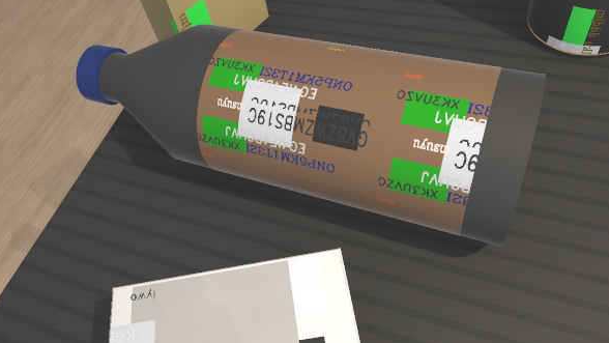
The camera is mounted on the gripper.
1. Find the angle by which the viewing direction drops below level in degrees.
55
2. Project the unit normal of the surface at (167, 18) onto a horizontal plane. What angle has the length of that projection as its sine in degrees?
90
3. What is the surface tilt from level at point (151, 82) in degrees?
43
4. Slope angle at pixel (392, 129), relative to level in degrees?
33
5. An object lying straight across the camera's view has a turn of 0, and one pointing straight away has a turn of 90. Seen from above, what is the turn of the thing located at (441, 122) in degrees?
21
